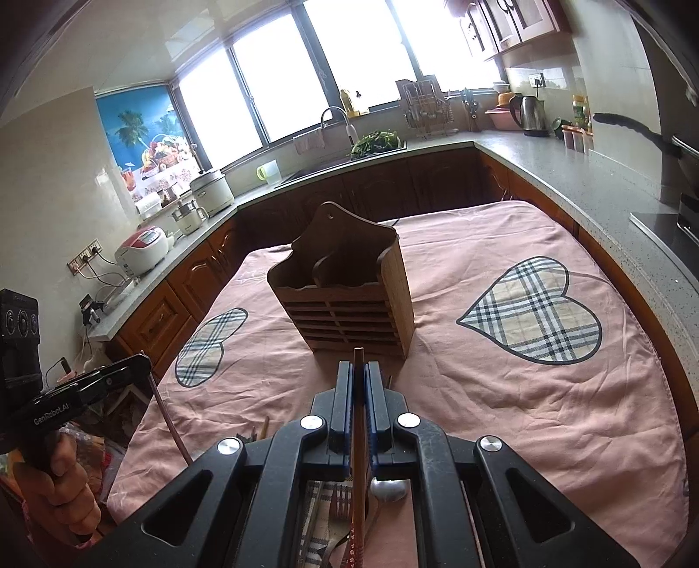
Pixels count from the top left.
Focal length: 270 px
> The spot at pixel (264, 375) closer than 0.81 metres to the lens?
Yep
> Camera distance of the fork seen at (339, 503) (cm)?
About 20.4 centimetres.
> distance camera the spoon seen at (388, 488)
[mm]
Approximately 199 millimetres.
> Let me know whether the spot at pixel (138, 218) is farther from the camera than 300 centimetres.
Nope
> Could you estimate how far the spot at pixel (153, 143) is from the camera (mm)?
1449 millimetres or so.
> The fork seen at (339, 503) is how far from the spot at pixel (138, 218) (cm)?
Somewhere around 193.1 centimetres.
